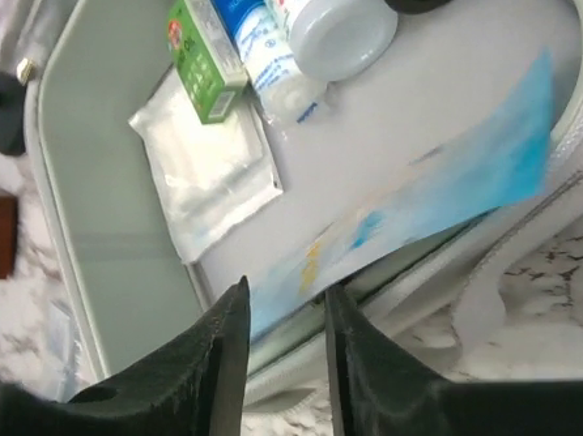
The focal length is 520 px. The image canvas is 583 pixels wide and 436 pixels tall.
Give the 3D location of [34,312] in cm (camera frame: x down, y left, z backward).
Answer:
(9.6, 25.9, -52.0)

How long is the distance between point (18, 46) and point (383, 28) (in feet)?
0.68

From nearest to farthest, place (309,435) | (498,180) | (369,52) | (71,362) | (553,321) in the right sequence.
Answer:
(498,180), (553,321), (369,52), (309,435), (71,362)

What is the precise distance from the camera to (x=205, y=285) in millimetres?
310

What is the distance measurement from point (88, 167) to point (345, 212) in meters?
0.17

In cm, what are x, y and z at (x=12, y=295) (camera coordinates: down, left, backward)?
(8.5, 30.4, -56.3)

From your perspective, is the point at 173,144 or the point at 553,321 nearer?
the point at 553,321

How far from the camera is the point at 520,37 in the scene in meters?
0.19

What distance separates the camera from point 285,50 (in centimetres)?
23.2

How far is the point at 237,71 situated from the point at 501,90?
12.6 cm

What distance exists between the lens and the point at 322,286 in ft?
0.48

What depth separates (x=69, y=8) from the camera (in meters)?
0.28

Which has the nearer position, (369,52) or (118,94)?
(369,52)

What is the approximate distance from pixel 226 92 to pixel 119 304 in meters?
0.12

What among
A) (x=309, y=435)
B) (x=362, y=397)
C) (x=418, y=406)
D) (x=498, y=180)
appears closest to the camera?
(x=418, y=406)

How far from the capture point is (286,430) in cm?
27.7

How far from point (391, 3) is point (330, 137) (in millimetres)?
71

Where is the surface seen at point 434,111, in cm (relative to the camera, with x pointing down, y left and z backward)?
(-4.4, -5.9, -21.0)

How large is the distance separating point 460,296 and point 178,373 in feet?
0.29

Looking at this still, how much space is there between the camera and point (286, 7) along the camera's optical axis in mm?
208

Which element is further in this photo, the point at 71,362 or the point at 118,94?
the point at 71,362

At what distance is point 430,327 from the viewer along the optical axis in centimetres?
21.5

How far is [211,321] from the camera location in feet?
0.37
